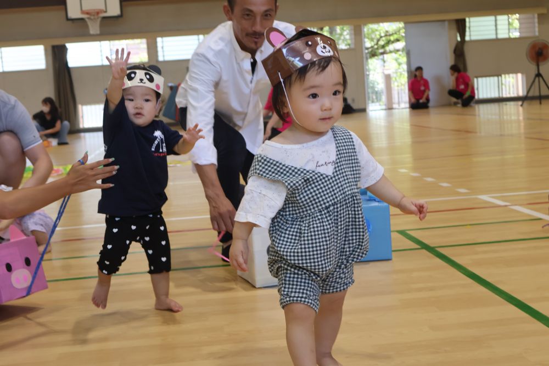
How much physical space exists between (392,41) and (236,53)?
24642mm

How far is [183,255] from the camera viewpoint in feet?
11.0

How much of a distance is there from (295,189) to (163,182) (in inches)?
38.0

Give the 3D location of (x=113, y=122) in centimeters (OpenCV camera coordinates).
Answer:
(-58, -22, 232)

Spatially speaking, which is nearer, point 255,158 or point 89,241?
point 255,158

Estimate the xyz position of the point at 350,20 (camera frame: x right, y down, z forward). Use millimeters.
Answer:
(2147, -4589, 18312)

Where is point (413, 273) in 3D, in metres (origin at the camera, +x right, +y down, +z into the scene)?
(0.57, 0.37, 2.66)

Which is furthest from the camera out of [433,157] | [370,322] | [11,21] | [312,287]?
[11,21]

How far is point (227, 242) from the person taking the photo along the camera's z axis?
3227 mm

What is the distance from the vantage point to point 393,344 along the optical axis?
193cm

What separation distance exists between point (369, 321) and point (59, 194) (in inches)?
42.4

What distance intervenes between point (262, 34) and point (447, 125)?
8908 mm

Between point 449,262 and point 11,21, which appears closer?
point 449,262

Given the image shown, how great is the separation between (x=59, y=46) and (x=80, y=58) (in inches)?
25.1

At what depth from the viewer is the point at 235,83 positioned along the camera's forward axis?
3.07 metres

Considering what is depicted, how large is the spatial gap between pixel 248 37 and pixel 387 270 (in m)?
1.17

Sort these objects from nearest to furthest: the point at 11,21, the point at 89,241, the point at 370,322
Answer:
the point at 370,322
the point at 89,241
the point at 11,21

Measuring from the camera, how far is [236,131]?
3.17 metres

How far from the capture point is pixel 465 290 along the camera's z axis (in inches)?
93.4

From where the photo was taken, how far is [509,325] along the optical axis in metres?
1.99

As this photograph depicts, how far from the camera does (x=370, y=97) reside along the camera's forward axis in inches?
960

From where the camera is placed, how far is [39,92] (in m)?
18.2

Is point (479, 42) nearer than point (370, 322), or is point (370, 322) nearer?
point (370, 322)
